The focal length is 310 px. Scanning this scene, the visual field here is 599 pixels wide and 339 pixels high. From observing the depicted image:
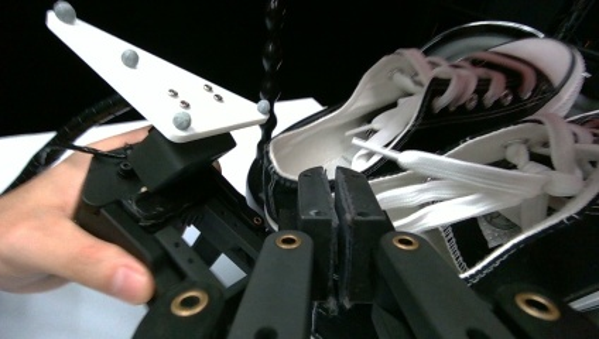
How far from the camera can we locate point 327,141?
0.687ft

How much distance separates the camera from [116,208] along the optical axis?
0.458 ft

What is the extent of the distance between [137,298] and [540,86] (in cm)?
26.6

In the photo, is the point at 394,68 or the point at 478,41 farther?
the point at 478,41

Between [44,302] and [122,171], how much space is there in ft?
0.72

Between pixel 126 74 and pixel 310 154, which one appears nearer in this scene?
pixel 126 74

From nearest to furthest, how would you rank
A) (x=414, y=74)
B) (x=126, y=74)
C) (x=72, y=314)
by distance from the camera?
(x=126, y=74), (x=414, y=74), (x=72, y=314)

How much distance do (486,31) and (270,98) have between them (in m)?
0.23

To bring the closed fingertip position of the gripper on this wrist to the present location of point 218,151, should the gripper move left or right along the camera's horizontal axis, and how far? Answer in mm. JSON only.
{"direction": "left", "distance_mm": 50}

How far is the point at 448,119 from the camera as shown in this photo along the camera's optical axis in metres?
0.17

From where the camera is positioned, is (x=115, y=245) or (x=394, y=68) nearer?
(x=115, y=245)

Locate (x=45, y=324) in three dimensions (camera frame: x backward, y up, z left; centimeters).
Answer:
(-25.5, -13.0, 21.2)

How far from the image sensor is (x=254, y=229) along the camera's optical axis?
0.611 ft

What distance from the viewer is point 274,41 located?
0.23 m

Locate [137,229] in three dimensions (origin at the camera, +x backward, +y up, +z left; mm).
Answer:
(-140, -28, 74)

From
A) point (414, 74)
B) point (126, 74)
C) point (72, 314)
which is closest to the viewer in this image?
point (126, 74)

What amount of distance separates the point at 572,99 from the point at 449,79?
0.412 ft

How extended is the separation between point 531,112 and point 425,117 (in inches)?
3.84

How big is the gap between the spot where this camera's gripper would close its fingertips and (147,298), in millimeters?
91

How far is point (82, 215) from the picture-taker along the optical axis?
0.451ft

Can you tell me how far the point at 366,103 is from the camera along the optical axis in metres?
0.20

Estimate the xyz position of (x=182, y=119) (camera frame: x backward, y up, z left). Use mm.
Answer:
(-130, 21, 49)

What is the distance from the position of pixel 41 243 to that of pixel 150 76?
0.290 feet

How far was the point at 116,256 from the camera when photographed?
0.13 metres

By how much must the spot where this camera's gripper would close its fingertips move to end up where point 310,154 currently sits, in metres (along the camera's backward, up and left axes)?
(-0.090, 0.016, 0.002)

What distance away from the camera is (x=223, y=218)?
180mm

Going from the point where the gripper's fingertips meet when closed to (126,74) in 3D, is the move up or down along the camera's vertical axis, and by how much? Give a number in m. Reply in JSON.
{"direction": "up", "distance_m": 0.048}
